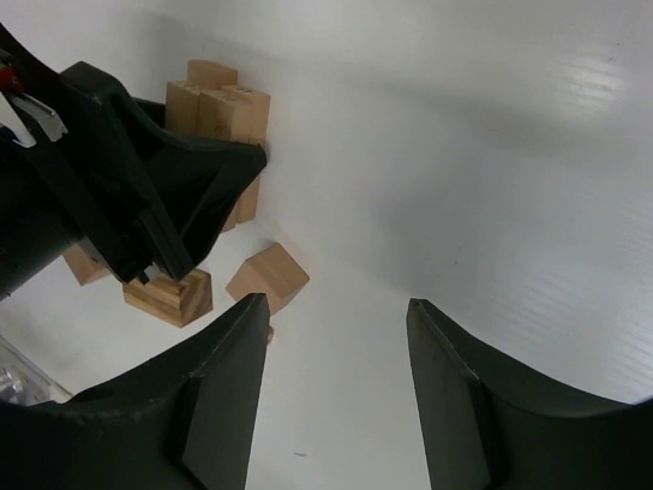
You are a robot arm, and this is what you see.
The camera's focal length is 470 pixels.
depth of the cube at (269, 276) It's roughly 10.5 in from the lens.
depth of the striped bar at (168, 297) It's roughly 12.4 in from the lens.
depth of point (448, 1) It's roughly 7.6 in from the lens.
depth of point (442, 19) It's roughly 7.7 in from the lens.
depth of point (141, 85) It's roughly 12.1 in from the lens.
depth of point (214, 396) It's roughly 3.4 in from the lens.
